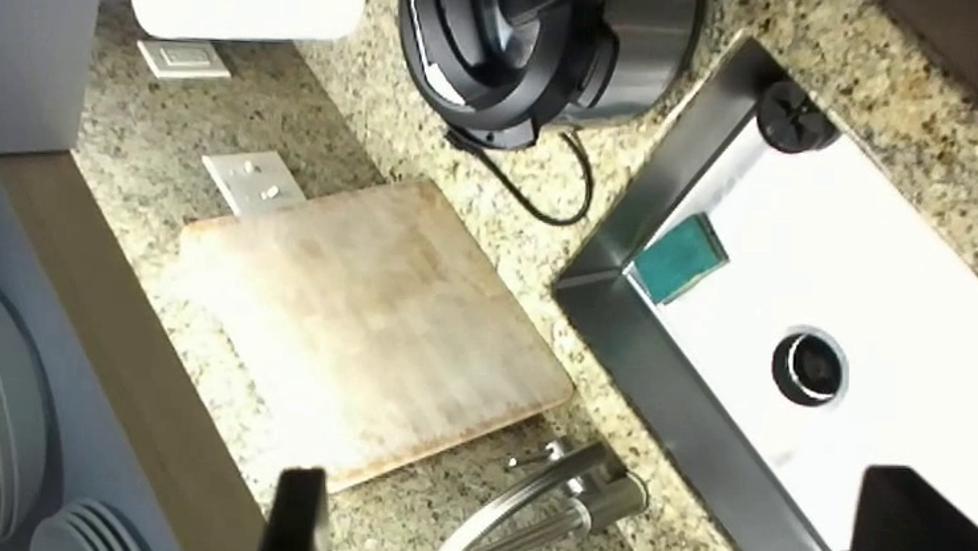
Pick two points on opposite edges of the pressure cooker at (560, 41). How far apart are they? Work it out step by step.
Physical span ≈ 28.3 cm
Opposite edges: (401, 41), (693, 41)
Span in pixels = 693 - 401 = 292 px
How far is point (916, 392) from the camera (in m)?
1.05
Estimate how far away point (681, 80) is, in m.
1.00
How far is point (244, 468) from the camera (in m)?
1.03
